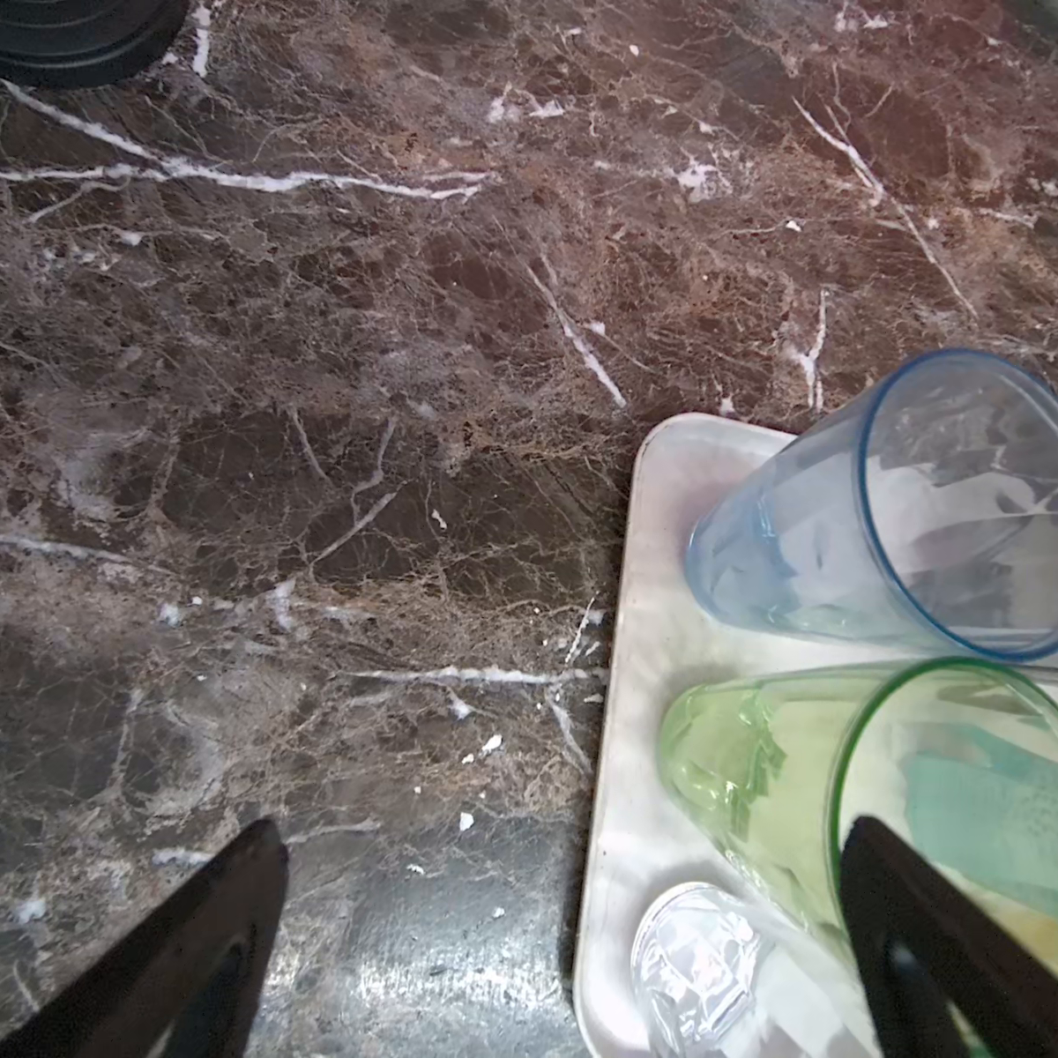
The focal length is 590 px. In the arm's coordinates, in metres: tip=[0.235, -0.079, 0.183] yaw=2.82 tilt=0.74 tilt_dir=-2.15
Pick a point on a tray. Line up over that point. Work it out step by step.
Tray: at (672, 651)
Going straight down, the gripper lands at: (469, 737)
Error right in the picture ≈ 0.094 m
Error up in the picture ≈ 0.034 m
Picture right, in the arm's axes = (cos(yaw), sin(yaw)) = (cos(2.82), sin(2.82)) = (-0.949, 0.316)
Picture up, in the arm's axes = (-sin(yaw), cos(yaw)) = (-0.316, -0.949)
Move = error right * picture right + error up * picture up = 0.094 * (-0.949, 0.316) + 0.034 * (-0.316, -0.949) = (-0.100, -0.003) m
Goal = tip + move = (0.235, -0.079) + (-0.100, -0.003) = (0.135, -0.082) m
Length of the move = sqrt((-0.100)^2 + (-0.003)^2) = 0.100 m
Lined up before moving (within 0.02 m)? 0.100 >= 0.02, so no
